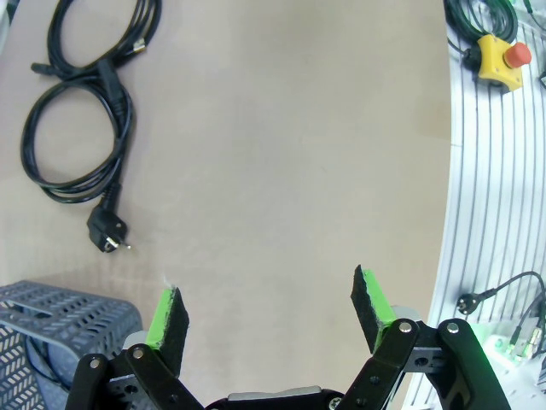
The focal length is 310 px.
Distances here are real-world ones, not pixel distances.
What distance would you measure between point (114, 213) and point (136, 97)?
121 millimetres

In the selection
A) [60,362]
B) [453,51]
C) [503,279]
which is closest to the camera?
[60,362]

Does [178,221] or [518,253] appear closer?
[178,221]

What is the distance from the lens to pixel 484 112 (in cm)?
41.7

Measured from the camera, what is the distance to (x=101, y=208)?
271 millimetres

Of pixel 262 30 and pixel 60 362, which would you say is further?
pixel 60 362

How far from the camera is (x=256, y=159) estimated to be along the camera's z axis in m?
0.285

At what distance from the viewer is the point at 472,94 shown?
16.34 inches

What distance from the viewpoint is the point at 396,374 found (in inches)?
2.91

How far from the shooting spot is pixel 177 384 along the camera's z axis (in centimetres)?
7.6

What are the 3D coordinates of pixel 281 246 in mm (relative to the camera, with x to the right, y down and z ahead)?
(6, 34, 291)

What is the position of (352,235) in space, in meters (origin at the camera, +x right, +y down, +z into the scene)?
(0.075, 0.024, 0.289)

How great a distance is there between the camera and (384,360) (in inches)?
3.13

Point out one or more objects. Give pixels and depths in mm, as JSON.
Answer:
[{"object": "chunky plug", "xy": [107, 233], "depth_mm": 263}]

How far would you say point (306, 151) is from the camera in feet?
0.932

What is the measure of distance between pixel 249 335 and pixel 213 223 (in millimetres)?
119

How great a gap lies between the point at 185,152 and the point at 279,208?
105mm

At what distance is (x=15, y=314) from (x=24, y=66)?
12.32 inches
